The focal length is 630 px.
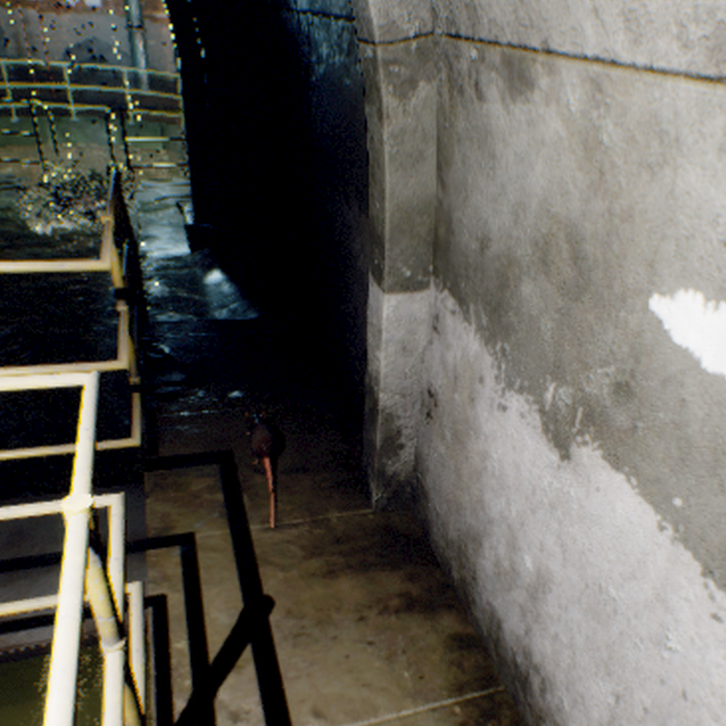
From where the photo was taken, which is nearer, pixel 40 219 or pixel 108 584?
pixel 108 584

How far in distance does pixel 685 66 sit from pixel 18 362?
6.99 m

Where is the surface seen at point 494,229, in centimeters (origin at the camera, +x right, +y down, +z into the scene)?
(47, -45, 230)

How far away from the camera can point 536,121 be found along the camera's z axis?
1.93 m

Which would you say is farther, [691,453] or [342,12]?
[342,12]

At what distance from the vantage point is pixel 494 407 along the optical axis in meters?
2.42

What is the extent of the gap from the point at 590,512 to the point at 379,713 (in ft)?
4.08

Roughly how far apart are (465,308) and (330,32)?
2213 mm

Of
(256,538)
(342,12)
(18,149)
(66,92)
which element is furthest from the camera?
(66,92)

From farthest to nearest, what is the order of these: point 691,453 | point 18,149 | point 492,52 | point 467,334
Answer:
1. point 18,149
2. point 467,334
3. point 492,52
4. point 691,453

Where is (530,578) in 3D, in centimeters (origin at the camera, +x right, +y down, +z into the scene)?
(63, 80, 222)

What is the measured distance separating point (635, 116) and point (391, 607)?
2235 millimetres

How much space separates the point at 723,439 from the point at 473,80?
152 centimetres

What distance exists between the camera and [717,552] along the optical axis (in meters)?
1.35

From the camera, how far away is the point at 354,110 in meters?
3.84

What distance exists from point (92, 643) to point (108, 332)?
5.48 meters

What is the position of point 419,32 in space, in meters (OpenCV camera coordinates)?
(0.22, -1.17, 2.52)

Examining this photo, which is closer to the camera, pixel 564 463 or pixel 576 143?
pixel 576 143

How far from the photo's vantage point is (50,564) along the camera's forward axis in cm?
305

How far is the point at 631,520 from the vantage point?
1.64 meters

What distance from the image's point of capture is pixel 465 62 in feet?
7.59

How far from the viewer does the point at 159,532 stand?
3.26m

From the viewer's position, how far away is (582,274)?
180 cm
